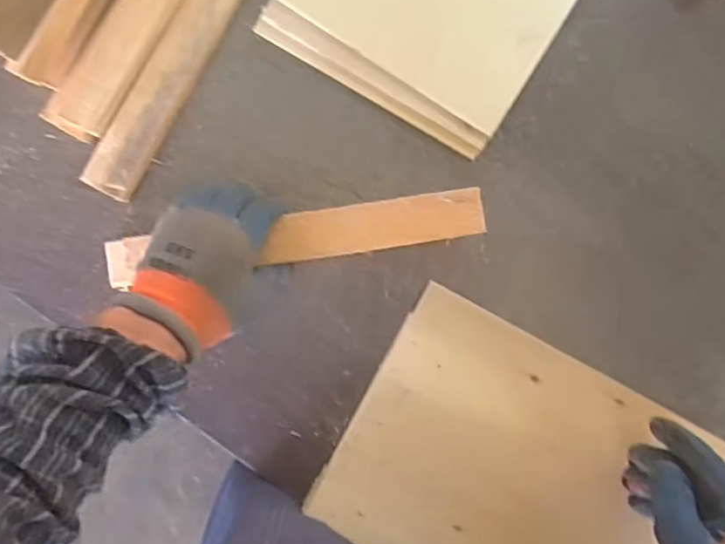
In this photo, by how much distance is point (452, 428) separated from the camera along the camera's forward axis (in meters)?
0.538

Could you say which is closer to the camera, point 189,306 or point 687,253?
point 189,306

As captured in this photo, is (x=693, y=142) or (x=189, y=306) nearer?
(x=189, y=306)

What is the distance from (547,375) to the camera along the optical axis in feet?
1.750

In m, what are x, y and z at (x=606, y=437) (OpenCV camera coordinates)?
(0.211, 0.141, 0.528)

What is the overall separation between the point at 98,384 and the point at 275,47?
1.060 feet

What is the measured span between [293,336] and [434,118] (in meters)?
0.235

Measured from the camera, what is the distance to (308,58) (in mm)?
550

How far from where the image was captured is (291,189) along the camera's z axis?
555 mm

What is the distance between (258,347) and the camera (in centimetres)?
55.7

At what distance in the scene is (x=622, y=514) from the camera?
0.522 m

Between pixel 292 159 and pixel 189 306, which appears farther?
pixel 292 159

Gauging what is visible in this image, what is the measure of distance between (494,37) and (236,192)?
0.892ft

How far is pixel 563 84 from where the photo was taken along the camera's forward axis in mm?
557

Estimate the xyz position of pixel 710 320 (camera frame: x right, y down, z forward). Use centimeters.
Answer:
(32.2, 4.4, 55.7)

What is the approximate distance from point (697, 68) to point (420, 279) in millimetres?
334

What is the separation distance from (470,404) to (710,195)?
0.982ft

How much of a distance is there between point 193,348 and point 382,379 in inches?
6.71

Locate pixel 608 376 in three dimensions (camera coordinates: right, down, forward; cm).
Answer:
(22.0, 9.2, 54.3)

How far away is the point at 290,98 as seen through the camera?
553mm

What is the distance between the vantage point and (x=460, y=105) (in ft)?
1.801
